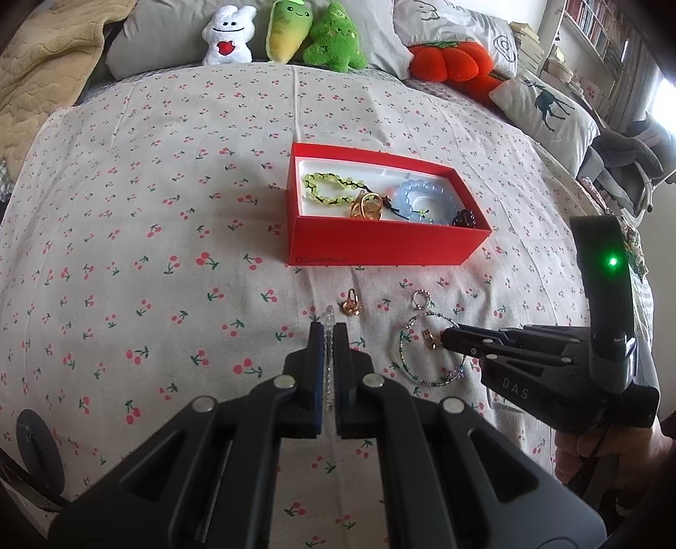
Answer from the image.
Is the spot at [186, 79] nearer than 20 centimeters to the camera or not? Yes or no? No.
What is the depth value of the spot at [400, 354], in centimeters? It's 18.3 centimeters away.
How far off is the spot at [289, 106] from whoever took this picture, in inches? I'd say 13.3 inches.
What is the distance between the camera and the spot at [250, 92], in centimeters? The camera is 32.8 centimeters from the spot at [250, 92].
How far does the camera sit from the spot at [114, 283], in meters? That's 0.159 meters.
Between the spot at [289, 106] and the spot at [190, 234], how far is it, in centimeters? It's about 26.4 centimeters.
